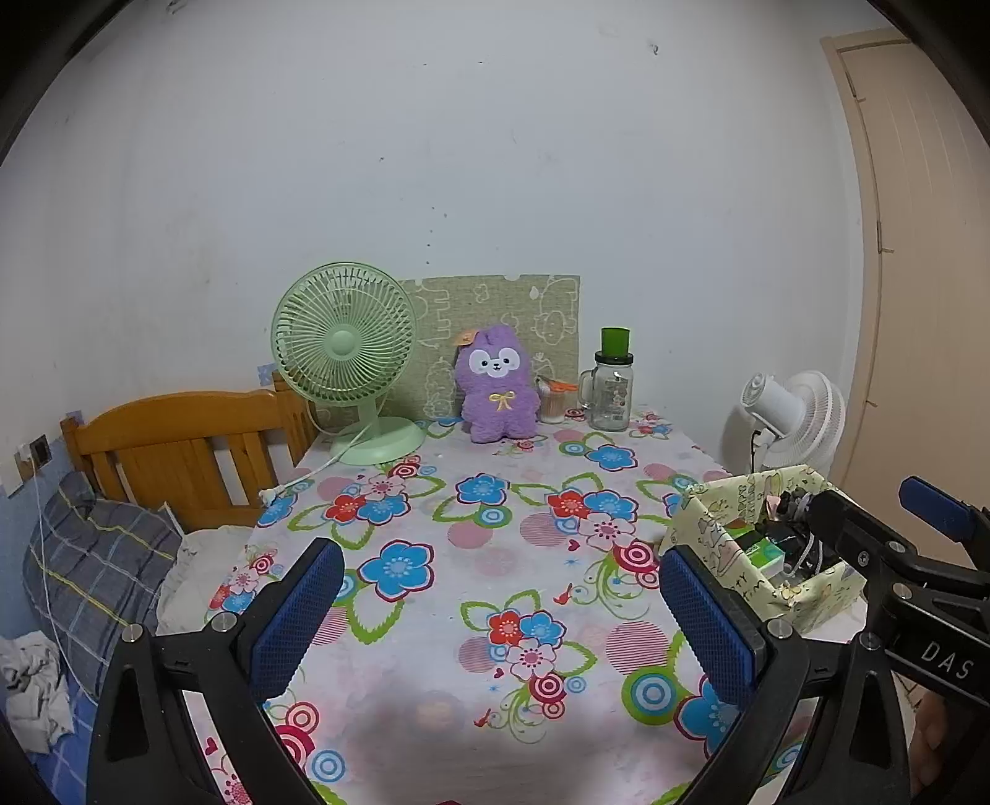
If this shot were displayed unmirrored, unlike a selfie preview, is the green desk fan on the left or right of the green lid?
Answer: left
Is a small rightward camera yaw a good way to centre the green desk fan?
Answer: no
